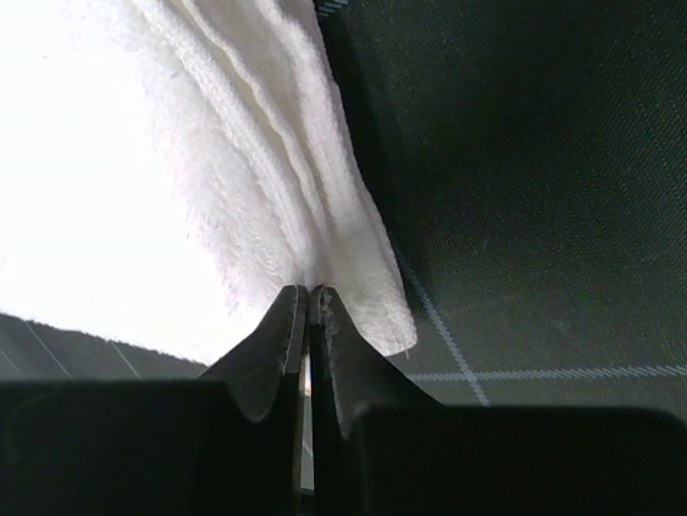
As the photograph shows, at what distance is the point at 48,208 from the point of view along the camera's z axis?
0.740 ft

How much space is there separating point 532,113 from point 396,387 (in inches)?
2.48

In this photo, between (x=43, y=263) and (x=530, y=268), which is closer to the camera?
(x=530, y=268)

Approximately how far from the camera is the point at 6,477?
1.21 inches

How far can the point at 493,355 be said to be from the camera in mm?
159

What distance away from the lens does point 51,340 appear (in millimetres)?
363

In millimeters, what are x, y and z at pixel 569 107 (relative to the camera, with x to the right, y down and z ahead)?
(43, -29, 109)

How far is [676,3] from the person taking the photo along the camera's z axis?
91 millimetres

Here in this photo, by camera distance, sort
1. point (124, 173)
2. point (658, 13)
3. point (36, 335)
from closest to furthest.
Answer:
point (658, 13)
point (124, 173)
point (36, 335)

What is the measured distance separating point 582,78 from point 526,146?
0.059 ft

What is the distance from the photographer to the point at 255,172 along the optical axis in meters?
0.15

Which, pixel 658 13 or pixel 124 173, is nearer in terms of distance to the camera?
pixel 658 13

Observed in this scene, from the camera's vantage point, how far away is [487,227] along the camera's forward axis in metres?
0.14

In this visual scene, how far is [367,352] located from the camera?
0.330 feet

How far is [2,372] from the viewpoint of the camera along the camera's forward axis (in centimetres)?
48.7

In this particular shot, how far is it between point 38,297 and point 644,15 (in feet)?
0.92

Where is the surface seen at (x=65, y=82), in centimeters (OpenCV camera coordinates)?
(-8.8, -5.6, 17.2)

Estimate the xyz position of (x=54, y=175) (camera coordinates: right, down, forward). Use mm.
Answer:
(-110, -32, 208)

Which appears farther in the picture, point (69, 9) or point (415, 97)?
point (69, 9)

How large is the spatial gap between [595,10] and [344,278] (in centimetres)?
8.4

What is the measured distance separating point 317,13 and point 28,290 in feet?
0.75

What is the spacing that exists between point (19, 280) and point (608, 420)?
0.993ft

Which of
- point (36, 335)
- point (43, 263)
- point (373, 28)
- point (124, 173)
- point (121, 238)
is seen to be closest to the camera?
point (373, 28)
